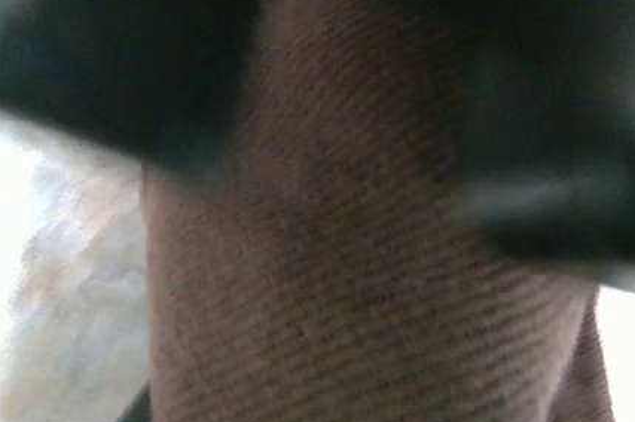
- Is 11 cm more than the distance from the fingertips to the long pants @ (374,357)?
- Yes.
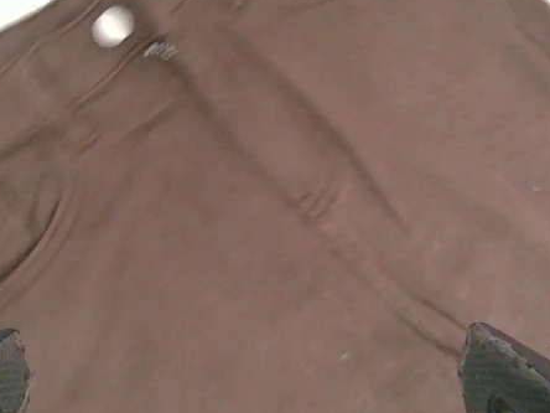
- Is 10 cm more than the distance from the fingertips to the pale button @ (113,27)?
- No.
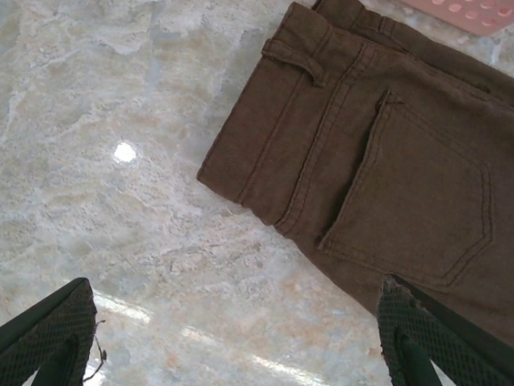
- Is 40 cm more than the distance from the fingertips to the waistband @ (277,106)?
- Yes.
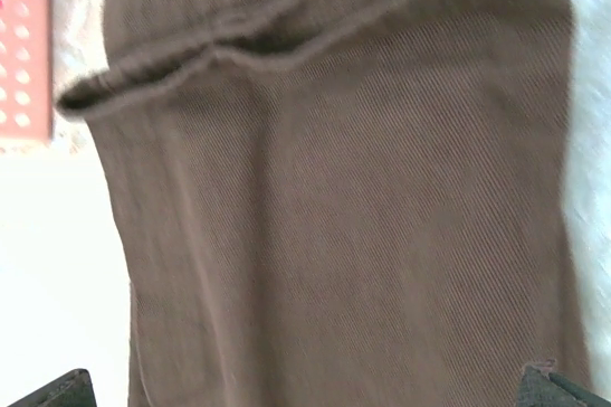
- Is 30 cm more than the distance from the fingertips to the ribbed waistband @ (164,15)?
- Yes.
